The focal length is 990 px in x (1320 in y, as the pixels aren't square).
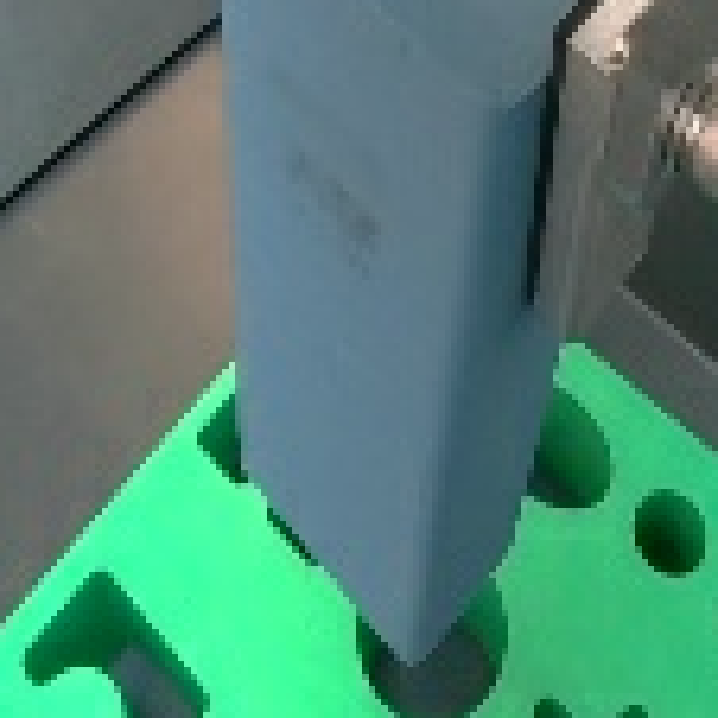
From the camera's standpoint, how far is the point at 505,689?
33.4 cm

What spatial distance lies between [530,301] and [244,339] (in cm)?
5.7

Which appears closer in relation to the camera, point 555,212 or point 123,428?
point 555,212

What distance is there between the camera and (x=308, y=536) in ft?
0.611

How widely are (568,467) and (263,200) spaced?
0.933 ft

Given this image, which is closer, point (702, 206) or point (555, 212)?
point (555, 212)

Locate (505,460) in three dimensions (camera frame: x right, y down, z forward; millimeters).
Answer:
(24, 12, 163)

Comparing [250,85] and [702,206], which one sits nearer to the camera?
[250,85]

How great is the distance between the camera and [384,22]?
0.373 feet

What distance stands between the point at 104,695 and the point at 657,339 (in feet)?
0.874

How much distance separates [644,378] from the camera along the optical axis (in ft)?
1.453

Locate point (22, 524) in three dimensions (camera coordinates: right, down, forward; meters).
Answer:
(-0.144, 0.053, 0.430)

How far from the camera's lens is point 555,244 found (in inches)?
4.83

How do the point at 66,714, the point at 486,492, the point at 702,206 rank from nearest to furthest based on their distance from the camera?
the point at 486,492, the point at 66,714, the point at 702,206

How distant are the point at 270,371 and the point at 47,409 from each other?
0.313 m

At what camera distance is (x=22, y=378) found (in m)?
0.465

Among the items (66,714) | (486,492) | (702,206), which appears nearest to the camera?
(486,492)

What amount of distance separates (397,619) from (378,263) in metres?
0.058

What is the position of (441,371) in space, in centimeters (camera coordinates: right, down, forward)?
(1.1, 0.1, 13.4)

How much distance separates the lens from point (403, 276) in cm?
13.1

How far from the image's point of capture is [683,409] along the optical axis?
0.434 m

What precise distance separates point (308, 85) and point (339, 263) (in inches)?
0.82

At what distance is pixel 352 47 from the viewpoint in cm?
11.9
